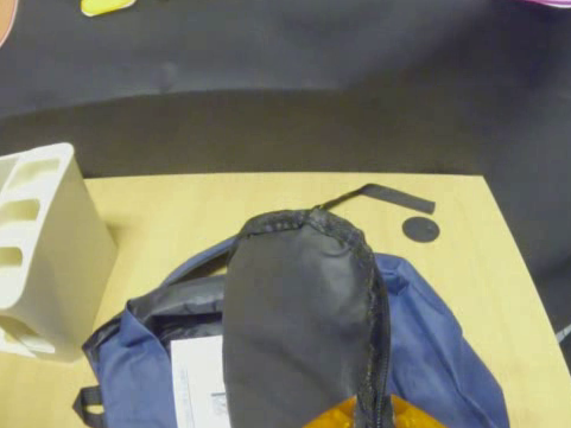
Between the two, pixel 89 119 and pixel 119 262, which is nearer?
pixel 119 262

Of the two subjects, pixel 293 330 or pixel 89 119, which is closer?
pixel 293 330

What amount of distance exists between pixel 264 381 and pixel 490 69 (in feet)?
1.78

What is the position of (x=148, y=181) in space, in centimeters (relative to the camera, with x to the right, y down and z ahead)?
(-27.1, -7.8, 74.2)

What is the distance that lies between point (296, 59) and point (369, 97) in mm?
128

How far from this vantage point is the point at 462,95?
52.4cm

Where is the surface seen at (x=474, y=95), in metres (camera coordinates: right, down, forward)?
(0.270, -0.214, 0.518)

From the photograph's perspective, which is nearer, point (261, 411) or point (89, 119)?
point (261, 411)

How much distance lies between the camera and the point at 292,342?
6.54 inches

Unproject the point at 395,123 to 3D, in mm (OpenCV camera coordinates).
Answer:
(168, -167, 592)

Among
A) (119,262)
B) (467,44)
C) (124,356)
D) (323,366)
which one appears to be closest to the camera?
(323,366)

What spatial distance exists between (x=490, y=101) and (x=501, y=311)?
35.6 cm

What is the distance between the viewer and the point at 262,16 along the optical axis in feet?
1.63

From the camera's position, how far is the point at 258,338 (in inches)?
7.04

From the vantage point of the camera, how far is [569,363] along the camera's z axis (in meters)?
0.78

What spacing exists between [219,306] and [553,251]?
0.68 meters

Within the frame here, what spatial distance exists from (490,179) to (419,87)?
0.25 metres

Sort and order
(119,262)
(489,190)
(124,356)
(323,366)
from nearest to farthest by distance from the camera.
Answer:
(323,366)
(124,356)
(119,262)
(489,190)

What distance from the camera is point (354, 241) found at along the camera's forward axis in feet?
0.59

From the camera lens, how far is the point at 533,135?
0.54 meters

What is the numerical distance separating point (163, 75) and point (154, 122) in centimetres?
10.1

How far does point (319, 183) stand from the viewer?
0.68 meters

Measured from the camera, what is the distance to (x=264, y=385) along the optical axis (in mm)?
164
